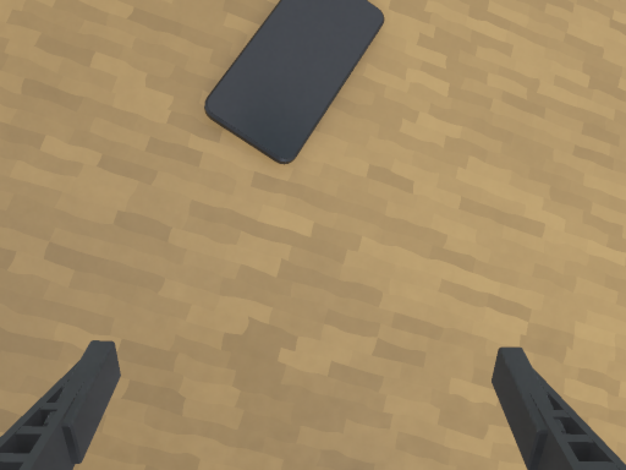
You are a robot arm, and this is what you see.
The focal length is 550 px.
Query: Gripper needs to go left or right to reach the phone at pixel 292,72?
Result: Left.
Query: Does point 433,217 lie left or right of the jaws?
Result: Right.
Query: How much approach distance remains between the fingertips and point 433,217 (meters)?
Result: 0.245 m.
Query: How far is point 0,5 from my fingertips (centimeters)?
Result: 35.1 cm.
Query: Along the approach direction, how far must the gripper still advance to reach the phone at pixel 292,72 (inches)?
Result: 11.2 in.
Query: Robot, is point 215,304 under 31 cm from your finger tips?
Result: Yes.
